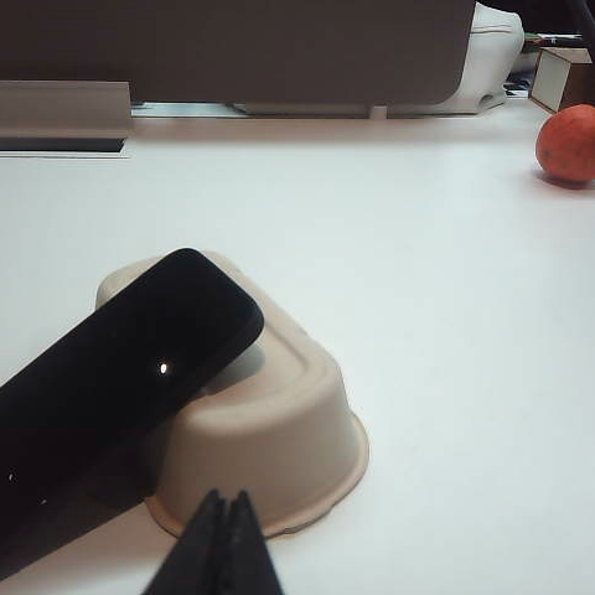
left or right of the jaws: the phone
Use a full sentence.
For alignment with the phone, the direction of travel is left.
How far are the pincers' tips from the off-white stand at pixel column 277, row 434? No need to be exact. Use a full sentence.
The off-white stand sits 15 cm from the gripper's fingertips.
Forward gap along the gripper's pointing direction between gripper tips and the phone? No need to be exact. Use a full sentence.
The approach-axis offset between the TCP and the phone is 12 cm.
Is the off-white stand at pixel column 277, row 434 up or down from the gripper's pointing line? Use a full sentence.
In the gripper frame, the vertical direction toward the off-white stand at pixel column 277, row 434 is down.
